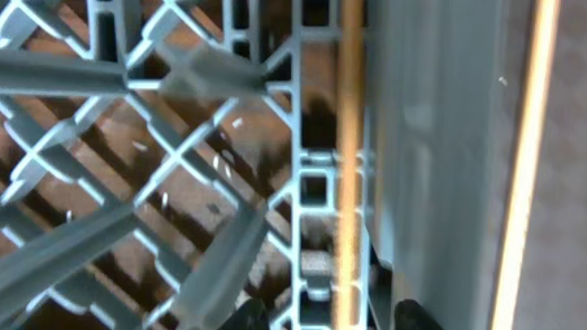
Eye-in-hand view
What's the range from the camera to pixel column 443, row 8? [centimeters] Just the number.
15.8

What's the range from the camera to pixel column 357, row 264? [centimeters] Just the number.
16.5

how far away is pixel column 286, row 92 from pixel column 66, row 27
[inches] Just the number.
3.3

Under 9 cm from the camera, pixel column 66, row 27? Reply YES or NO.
NO.

